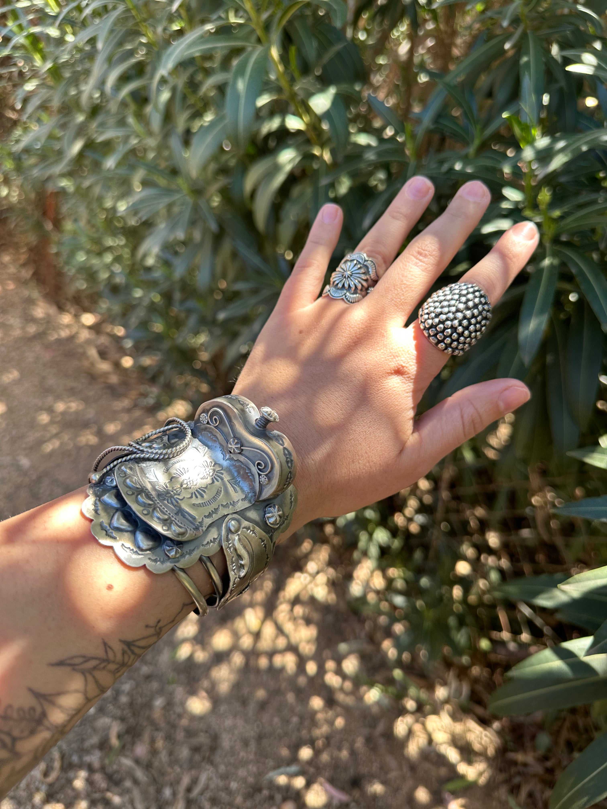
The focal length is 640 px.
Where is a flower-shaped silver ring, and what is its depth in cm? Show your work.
Position in the image: (352, 278)
Edge pixels: (329, 297), (371, 259)
Span in the image = √((371 - 329)² + (297 - 259)²) = 57 px
Real span ≈ 2.5 cm
Depth = focal length × real span / span in the image = 640 × 2.5 / 57 = 28.1 cm
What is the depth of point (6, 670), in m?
0.198
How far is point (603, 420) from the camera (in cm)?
36.0
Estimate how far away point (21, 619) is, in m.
0.205
